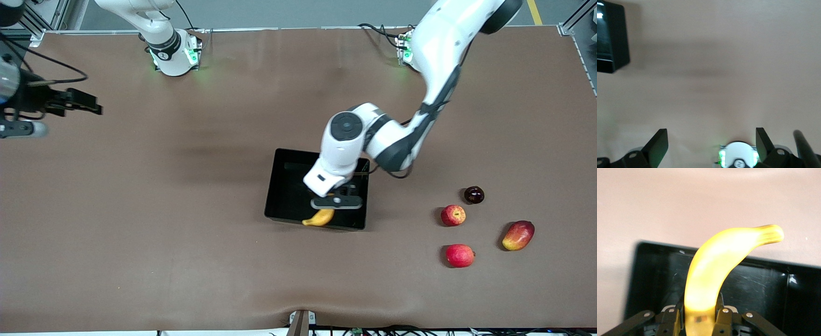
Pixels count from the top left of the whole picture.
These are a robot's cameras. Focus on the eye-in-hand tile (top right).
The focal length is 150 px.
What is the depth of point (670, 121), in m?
0.721
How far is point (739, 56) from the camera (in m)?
0.574
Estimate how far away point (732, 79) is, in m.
0.611
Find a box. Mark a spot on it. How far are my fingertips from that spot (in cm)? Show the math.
Where the fingertips would meet: at (711, 130), depth ≈ 16.4 cm
Box: at (610, 40), depth ≈ 49.4 cm
Ahead = object depth − fingertip depth = 49.4 − 16.4 = 33.0 cm
Right of the fingertips ≈ -35.9 cm
Down from the fingertips ≈ -17.7 cm
Straight-line distance = √(ahead² + right² + down²) = √(33.0² + (-35.9)² + (-17.7)²) = 51.9 cm
